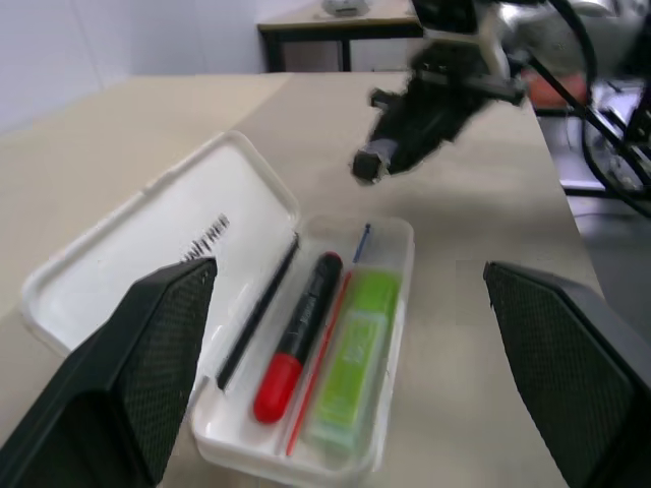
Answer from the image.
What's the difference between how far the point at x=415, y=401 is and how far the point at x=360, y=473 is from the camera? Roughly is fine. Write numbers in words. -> Three centimetres
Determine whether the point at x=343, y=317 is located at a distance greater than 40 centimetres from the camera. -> No
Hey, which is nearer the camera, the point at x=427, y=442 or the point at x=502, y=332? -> The point at x=502, y=332
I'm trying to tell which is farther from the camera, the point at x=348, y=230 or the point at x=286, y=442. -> The point at x=348, y=230
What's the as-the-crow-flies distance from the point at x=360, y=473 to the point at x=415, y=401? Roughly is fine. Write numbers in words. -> Five centimetres
